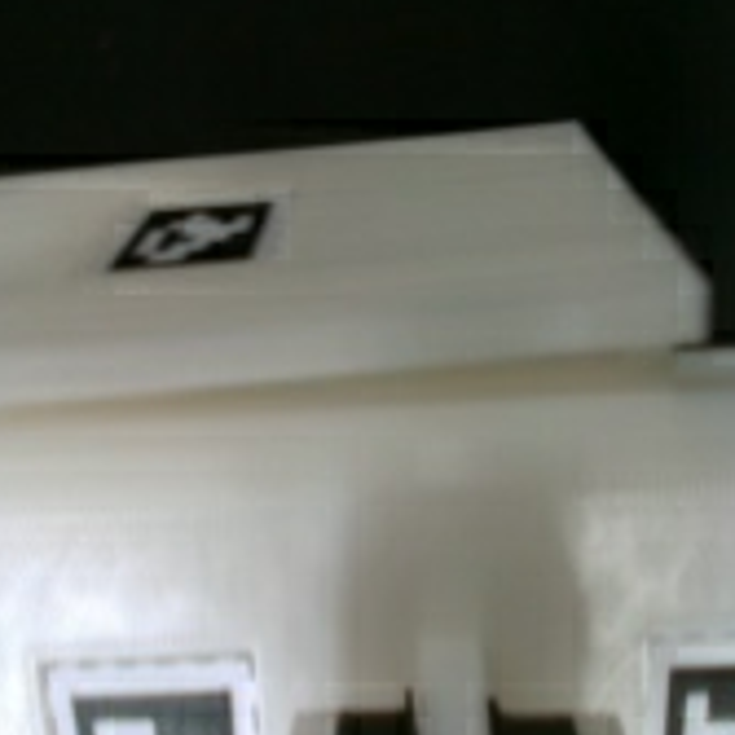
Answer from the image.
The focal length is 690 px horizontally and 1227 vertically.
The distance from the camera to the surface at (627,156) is 12.8 cm.
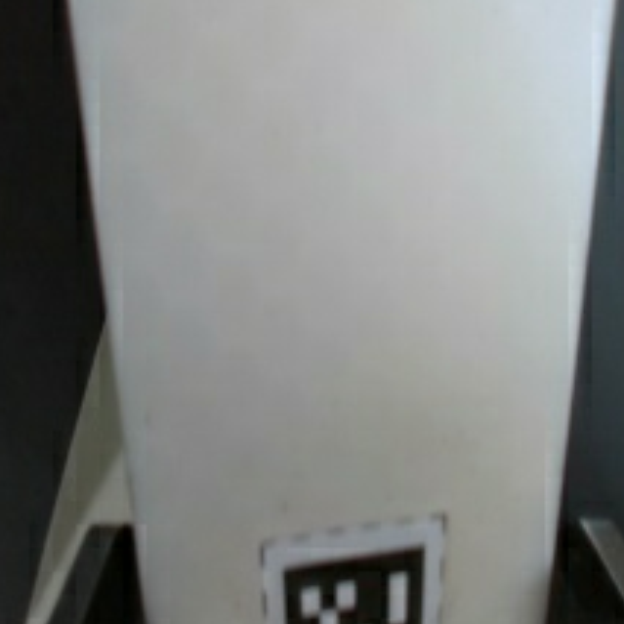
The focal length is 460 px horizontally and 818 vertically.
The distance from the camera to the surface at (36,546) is 24.1 cm.
